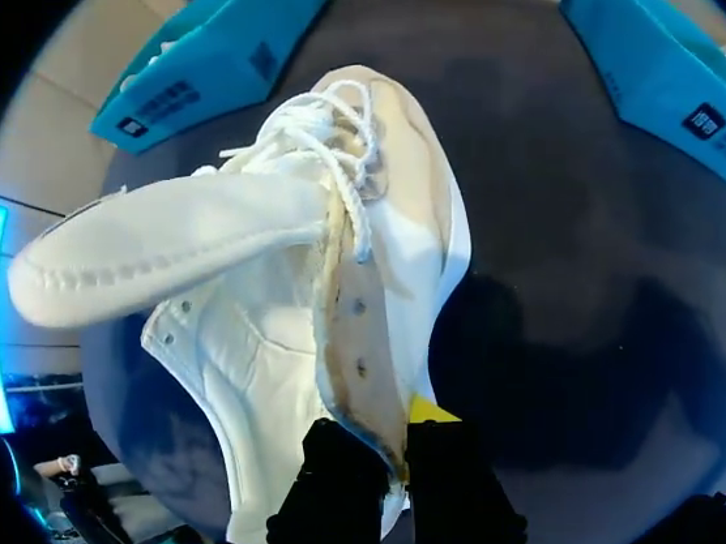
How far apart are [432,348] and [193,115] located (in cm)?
42.0

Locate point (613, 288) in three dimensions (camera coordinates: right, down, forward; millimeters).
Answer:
(201, 10, 155)

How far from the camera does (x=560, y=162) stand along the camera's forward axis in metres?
0.181

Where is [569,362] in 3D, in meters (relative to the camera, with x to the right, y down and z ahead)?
(0.157, 0.068, 0.158)

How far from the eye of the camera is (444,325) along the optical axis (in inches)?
7.50

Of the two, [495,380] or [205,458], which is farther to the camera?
[205,458]

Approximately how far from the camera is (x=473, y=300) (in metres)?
0.187

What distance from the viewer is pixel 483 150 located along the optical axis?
0.201m

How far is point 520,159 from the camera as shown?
0.192m

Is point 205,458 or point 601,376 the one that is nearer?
point 601,376

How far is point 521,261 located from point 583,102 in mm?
210

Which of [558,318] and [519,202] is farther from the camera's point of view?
[519,202]

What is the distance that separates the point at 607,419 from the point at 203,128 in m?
0.577

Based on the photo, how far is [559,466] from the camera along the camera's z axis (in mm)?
142

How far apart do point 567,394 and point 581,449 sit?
0.062 m

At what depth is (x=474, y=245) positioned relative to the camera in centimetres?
19.2

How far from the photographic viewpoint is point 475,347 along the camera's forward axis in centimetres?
18.2

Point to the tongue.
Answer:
(158, 251)
